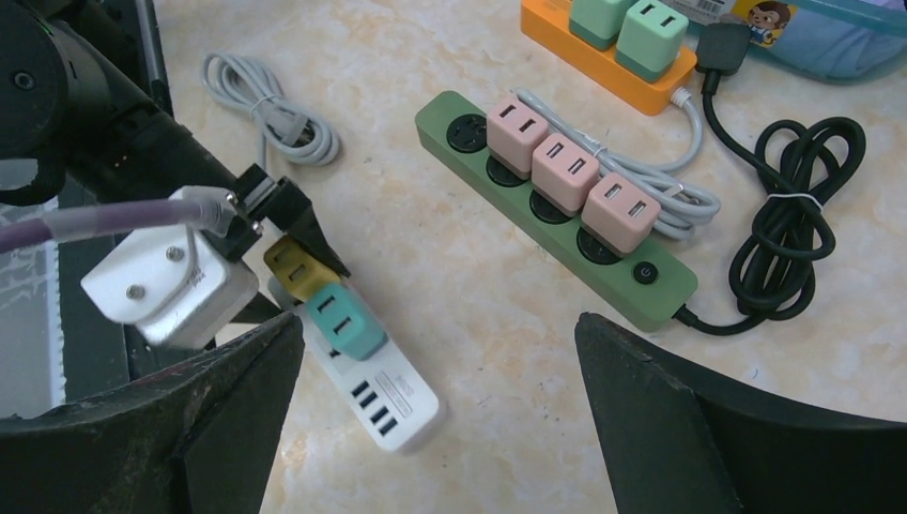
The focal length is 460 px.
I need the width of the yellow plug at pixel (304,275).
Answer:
26mm
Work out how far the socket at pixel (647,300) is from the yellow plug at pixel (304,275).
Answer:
222mm
